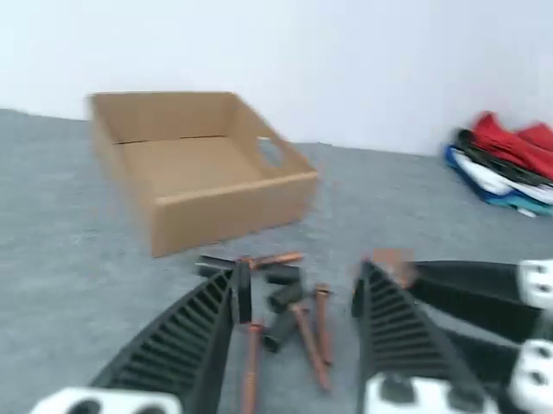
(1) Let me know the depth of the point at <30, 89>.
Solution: 17.8 inches
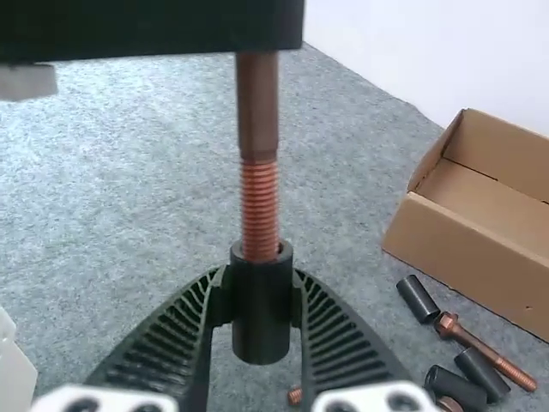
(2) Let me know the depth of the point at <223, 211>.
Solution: 13.8 inches
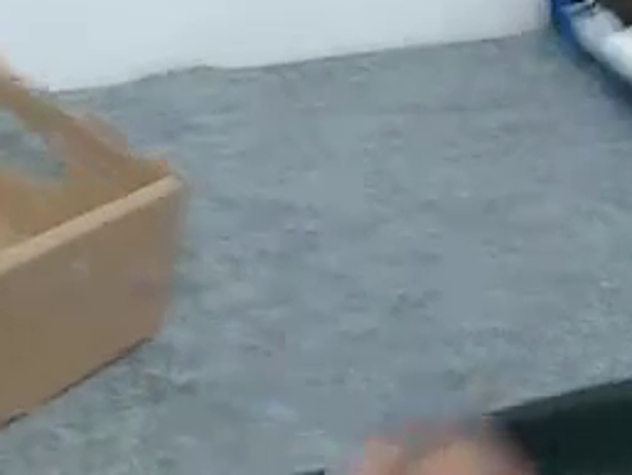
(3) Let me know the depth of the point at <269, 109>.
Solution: 23.1 inches
